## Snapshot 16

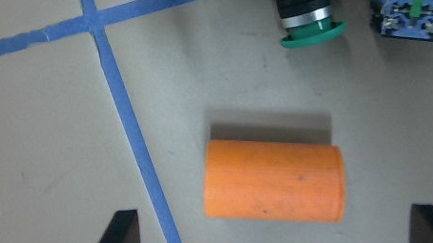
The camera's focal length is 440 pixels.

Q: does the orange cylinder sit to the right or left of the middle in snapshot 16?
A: Right
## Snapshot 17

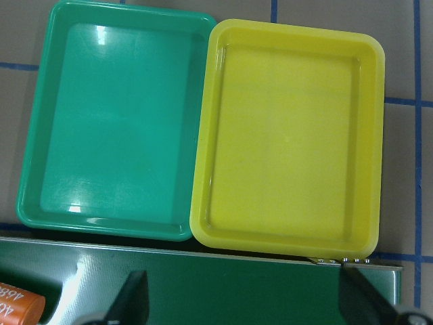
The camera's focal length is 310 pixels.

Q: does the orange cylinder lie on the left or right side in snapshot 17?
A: Left
